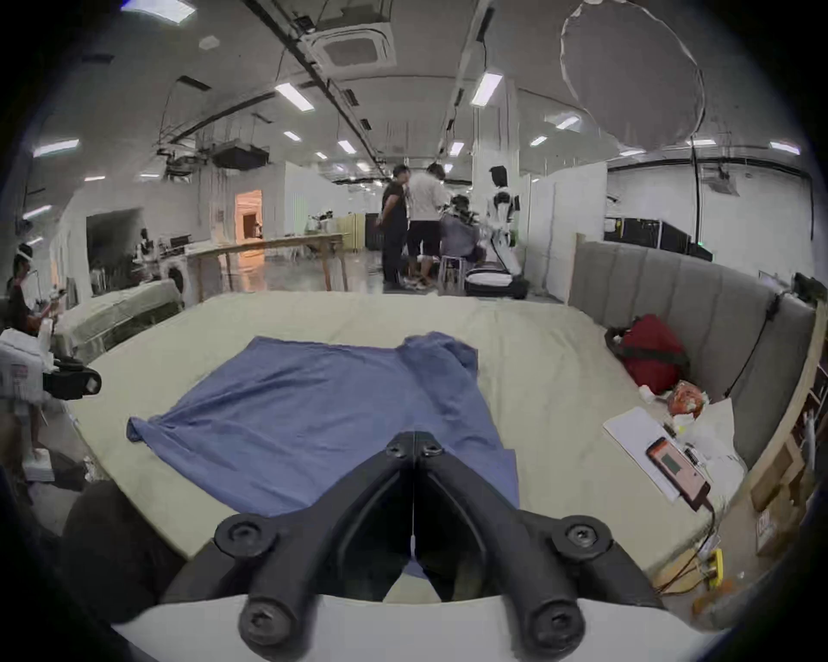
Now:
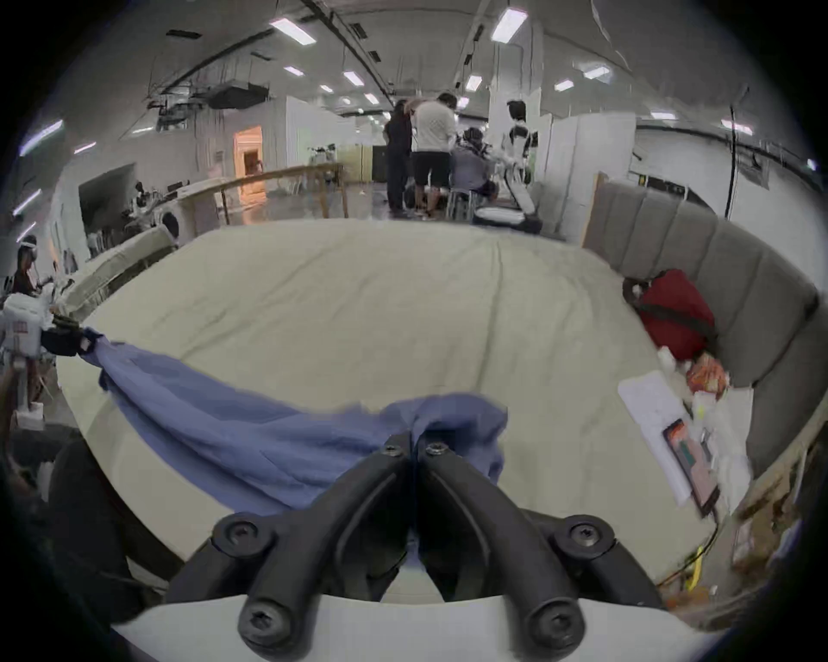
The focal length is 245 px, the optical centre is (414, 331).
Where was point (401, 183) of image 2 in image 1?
[397, 255]
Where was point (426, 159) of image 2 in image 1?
[418, 228]
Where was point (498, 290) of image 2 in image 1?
[498, 356]
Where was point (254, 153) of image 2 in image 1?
[253, 215]
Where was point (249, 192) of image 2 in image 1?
[248, 255]
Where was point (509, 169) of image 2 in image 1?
[495, 234]
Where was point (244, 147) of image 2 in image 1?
[244, 209]
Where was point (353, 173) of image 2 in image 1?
[348, 240]
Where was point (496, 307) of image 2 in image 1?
[498, 372]
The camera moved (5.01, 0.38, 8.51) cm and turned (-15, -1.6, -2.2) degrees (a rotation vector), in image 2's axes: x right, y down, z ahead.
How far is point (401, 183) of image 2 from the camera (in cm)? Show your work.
Same point in image 1: (397, 255)
Lens distortion: too large to triangulate
Estimated depth: about 259.1 cm
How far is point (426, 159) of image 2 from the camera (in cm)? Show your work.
Same point in image 1: (418, 228)
Lens distortion: too large to triangulate
Estimated depth: about 237.9 cm
